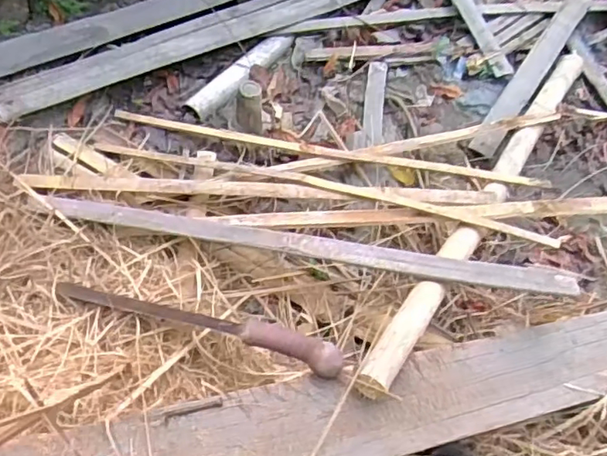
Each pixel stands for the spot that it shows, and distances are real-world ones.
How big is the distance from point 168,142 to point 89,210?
21.2 cm

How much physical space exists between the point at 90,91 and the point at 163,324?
444 millimetres

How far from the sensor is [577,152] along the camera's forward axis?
3.513 feet

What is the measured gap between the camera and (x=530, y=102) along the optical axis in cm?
109.1

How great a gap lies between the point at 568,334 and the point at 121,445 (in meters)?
0.549

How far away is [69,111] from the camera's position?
961 millimetres

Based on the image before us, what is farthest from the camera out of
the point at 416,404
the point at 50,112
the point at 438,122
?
the point at 438,122

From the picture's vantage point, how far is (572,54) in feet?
4.013

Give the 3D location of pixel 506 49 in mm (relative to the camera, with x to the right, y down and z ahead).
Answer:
(392, -345, 1141)

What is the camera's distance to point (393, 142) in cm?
97.9

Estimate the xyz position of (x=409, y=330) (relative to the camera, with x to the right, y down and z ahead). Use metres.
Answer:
(0.118, 0.115, 0.651)

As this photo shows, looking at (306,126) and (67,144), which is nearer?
(67,144)

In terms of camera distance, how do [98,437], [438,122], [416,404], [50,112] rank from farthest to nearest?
[438,122]
[50,112]
[416,404]
[98,437]

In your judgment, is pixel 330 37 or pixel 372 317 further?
pixel 330 37

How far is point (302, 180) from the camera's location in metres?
0.853

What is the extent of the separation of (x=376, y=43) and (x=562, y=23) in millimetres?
398

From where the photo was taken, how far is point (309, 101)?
1.059 metres

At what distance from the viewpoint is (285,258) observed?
2.742 ft

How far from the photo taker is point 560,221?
978 mm

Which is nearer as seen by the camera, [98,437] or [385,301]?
[98,437]

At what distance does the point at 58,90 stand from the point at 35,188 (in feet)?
0.585

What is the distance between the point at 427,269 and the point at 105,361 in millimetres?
414

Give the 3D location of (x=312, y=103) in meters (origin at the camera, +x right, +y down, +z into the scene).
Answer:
(0.015, -0.228, 1.058)
